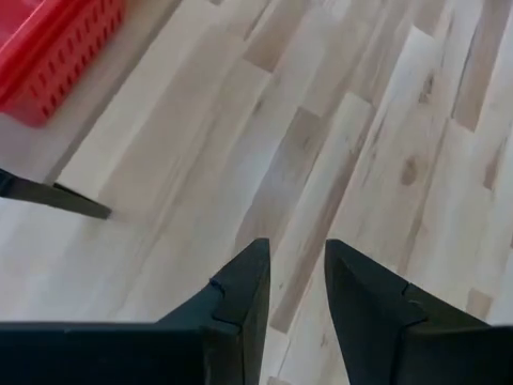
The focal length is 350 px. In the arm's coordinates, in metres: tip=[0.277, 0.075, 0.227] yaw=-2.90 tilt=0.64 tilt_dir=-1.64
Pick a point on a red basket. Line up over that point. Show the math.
Red basket: at (11, 52)
Spot straight below the gripper: (228, 276)
Error right in the image: about -0.104 m
Error up in the image: about 0.075 m
Image right, in the arm's axes = (cos(yaw), sin(yaw)) = (cos(-2.90), sin(-2.90)) = (-0.971, -0.239)
Image up, in the arm's axes = (-sin(yaw), cos(yaw)) = (0.239, -0.971)
Move = error right * image right + error up * image up = -0.104 * (-0.971, -0.239) + 0.075 * (0.239, -0.971) = (0.119, -0.048) m
Target = tip + move = (0.277, 0.075) + (0.119, -0.048) = (0.396, 0.027) m
Length of the move = sqrt(0.119^2 + (-0.048)^2) = 0.128 m
Lined up to begin with (within 0.02 m)? 0.128 >= 0.02, so no
